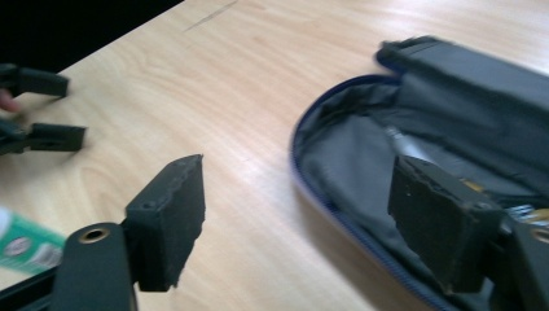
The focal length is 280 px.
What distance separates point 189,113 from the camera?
270 mm

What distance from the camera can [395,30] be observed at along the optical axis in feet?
0.980

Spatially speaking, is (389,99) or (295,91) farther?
(295,91)

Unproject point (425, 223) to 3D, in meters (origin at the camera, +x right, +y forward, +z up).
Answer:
(0.042, 0.078, -0.019)

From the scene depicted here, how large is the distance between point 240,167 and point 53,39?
1.336ft

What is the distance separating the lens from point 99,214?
0.220 m

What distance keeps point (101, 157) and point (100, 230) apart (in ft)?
0.728

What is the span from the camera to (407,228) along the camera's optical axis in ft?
0.286

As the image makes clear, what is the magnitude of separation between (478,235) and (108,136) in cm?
29.2

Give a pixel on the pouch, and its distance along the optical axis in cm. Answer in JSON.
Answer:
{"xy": [361, 161], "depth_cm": 19.9}

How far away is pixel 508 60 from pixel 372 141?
16.2cm

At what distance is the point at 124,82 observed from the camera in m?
0.315

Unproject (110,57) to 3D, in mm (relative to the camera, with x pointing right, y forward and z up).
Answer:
(-203, 349, 122)

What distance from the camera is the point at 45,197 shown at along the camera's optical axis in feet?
0.777

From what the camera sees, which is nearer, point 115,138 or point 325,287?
point 325,287

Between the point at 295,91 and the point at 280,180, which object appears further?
the point at 295,91

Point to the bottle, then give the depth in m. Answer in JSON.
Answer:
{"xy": [22, 244], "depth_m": 0.146}

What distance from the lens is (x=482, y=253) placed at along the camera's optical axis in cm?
6.6

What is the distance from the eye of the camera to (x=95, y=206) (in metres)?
0.224
